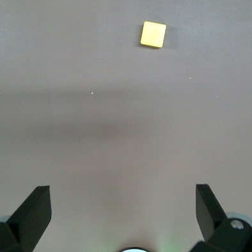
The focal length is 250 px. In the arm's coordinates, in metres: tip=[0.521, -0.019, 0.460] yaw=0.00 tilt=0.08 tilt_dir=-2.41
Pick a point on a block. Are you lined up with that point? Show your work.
Block: at (153, 34)
Spot straight below the gripper: (144, 92)
Gap right in the image ≈ 0.023 m
Gap up in the image ≈ 0.136 m
Image right, in the arm's axes = (cos(yaw), sin(yaw)) = (cos(0.00), sin(0.00)) = (1.000, 0.000)
Image up, in the arm's axes = (-sin(yaw), cos(yaw)) = (0.000, 1.000)
Move = gap right × image right + gap up × image up = 0.023 × (1.000, 0.000) + 0.136 × (0.000, 1.000) = (0.023, 0.136) m
Target = tip + move = (0.521, -0.019) + (0.023, 0.136) = (0.544, 0.117) m
Distance to move = √(0.023² + 0.136²) = 0.138 m
Lined up (within 0.02 m)? 0.138 ≥ 0.02, so no
